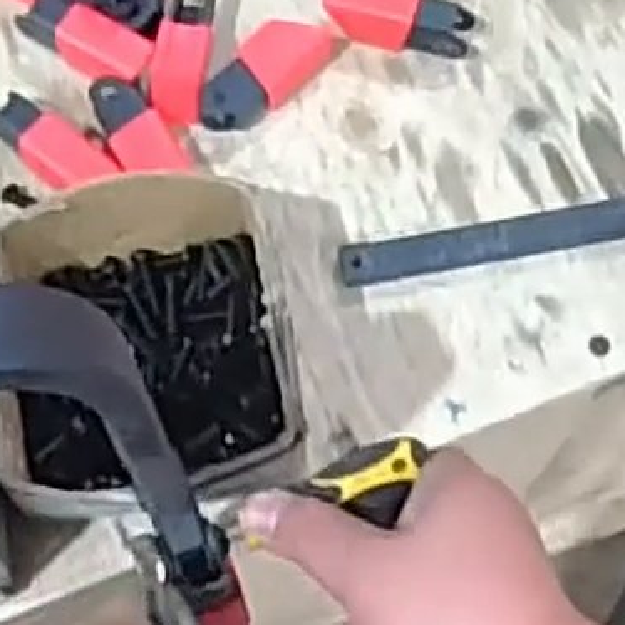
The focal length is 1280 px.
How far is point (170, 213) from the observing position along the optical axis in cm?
66.5

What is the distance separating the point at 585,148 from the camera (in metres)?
0.731

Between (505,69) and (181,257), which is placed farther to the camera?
(505,69)

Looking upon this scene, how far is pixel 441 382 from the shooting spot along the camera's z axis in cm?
67.7

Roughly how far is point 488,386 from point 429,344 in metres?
0.037

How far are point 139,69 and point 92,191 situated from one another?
0.109 meters

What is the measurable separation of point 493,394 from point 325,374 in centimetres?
8.7

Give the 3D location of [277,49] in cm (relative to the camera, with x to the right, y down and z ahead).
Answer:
(-2.0, -15.4, 73.9)

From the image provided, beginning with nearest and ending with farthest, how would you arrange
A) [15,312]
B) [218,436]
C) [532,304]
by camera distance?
[15,312]
[218,436]
[532,304]

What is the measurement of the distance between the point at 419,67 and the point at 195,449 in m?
0.270

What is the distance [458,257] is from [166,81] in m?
0.192

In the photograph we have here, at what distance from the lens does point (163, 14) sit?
72.7cm

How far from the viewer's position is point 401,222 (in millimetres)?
708

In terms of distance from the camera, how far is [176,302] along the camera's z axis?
26.10 inches

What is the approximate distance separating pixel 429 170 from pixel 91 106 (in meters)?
0.198

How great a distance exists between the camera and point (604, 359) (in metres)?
0.681

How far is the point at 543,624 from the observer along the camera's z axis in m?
0.433

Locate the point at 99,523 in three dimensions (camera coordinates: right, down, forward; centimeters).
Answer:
(-10.6, 10.4, 65.1)

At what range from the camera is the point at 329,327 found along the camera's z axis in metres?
0.686

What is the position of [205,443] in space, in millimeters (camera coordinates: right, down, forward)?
(-52, 62, 624)

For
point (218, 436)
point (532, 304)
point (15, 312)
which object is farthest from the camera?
point (532, 304)
